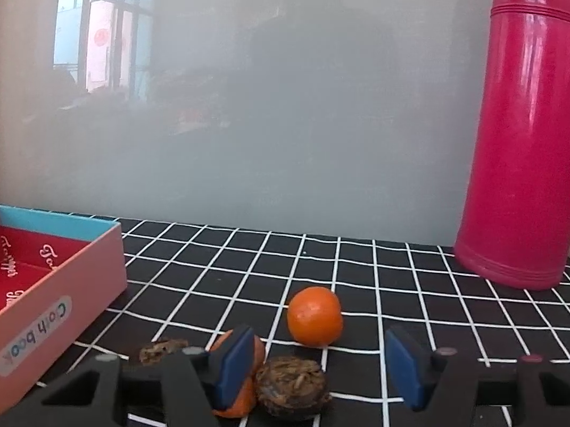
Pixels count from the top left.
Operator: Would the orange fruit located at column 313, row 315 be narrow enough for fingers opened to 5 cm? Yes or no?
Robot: yes
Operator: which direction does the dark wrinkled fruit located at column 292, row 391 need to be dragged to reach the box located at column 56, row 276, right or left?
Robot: left
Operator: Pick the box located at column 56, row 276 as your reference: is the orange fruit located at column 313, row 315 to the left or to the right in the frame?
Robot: right
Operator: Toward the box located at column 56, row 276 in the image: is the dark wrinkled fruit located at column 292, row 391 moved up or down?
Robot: up
